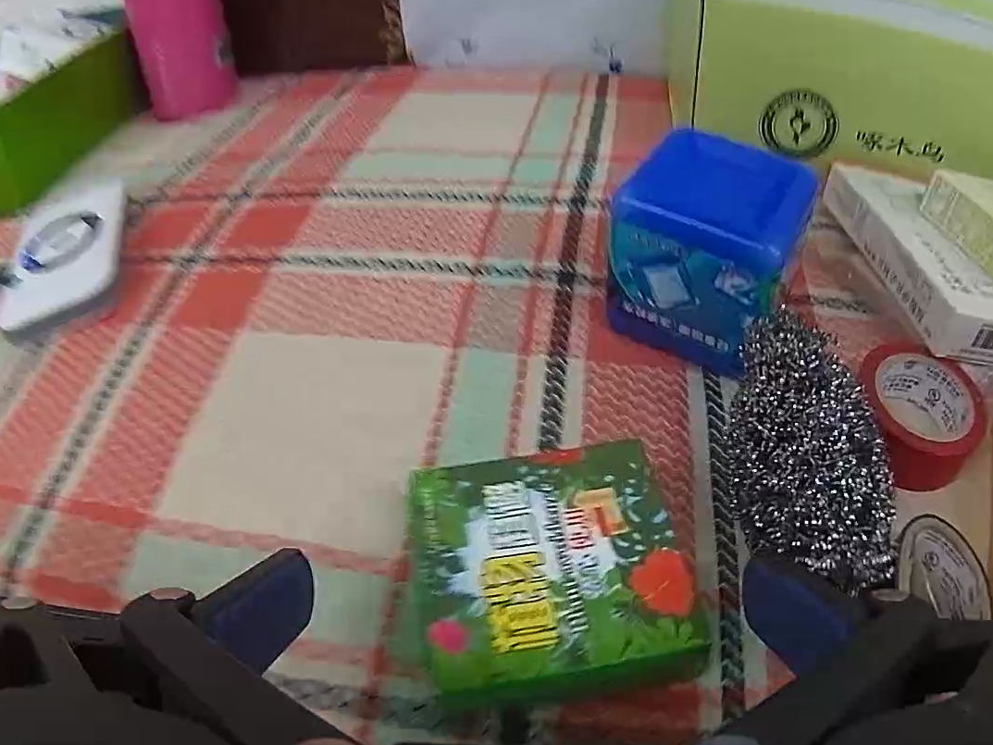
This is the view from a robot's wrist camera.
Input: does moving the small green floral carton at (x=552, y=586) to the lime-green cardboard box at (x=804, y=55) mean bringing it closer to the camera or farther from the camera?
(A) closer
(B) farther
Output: (B) farther
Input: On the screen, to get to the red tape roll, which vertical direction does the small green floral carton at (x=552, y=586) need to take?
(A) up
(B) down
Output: (A) up
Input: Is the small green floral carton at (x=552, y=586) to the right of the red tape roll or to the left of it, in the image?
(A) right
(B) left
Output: (B) left
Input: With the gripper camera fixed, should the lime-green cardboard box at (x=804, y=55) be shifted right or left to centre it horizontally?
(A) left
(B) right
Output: (A) left
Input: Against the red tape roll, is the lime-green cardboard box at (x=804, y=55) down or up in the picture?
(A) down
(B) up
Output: (B) up
